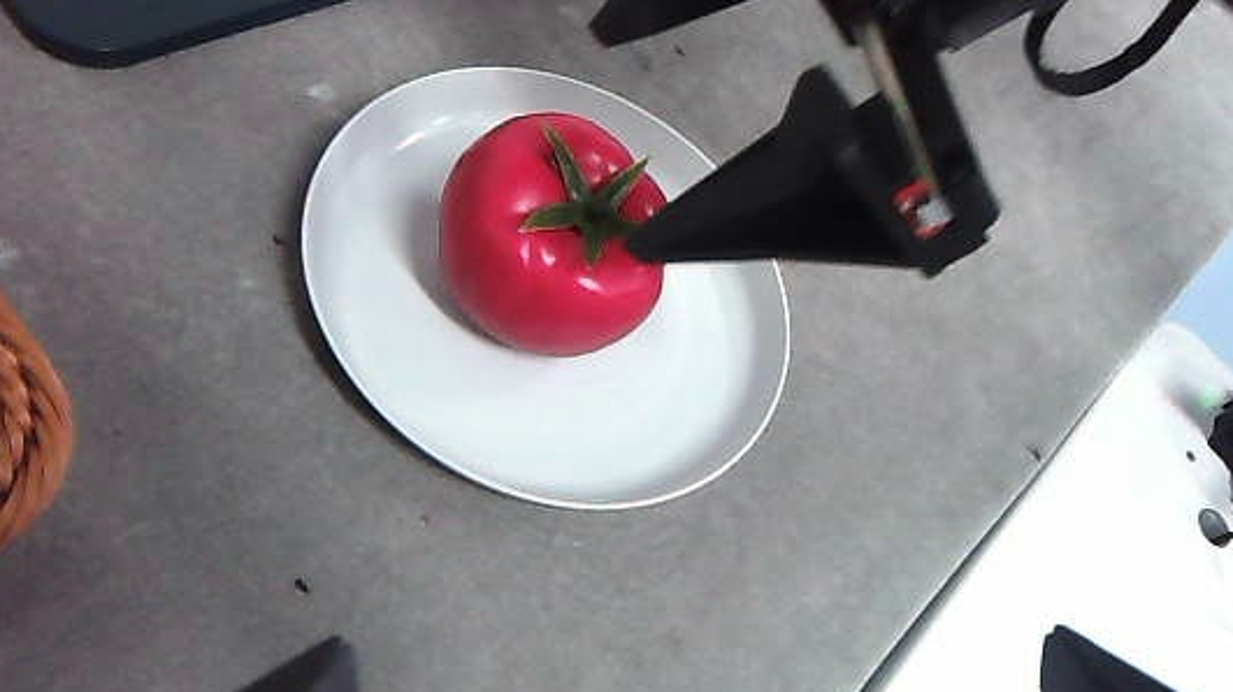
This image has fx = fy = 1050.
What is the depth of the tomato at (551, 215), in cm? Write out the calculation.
Actual size ≈ 8.4 cm
Edge pixels: (547, 354), (554, 112)
Apparent size = √((554 − 547)² + (354 − 112)²) = 242 px
Distance from the camera = focal length × actual size ÷ apparent size = 1050 × 8.4 ÷ 242 = 36.4 cm
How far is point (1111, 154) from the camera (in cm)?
62.5
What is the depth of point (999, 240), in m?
0.544
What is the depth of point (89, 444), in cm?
31.2
